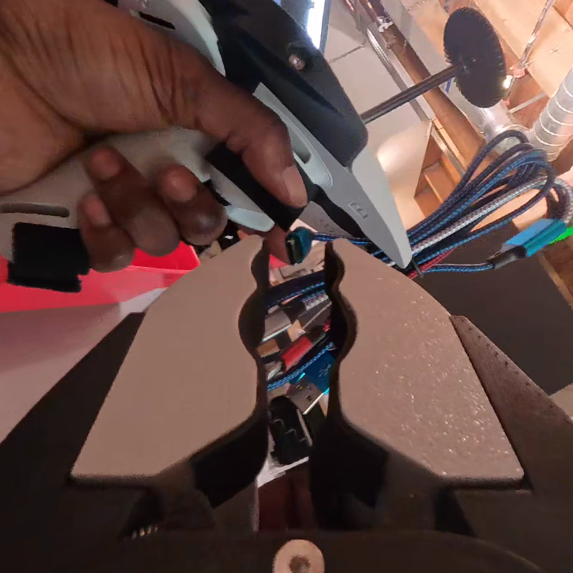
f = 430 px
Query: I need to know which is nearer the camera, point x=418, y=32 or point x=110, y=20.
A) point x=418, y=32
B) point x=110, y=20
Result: B) point x=110, y=20
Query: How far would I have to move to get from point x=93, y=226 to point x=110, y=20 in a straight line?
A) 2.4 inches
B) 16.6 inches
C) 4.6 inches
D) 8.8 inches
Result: A) 2.4 inches
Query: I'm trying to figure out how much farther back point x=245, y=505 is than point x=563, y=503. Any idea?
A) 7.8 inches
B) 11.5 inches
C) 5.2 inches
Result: B) 11.5 inches
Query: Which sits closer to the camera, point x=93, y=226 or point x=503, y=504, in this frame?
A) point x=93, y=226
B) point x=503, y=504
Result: B) point x=503, y=504
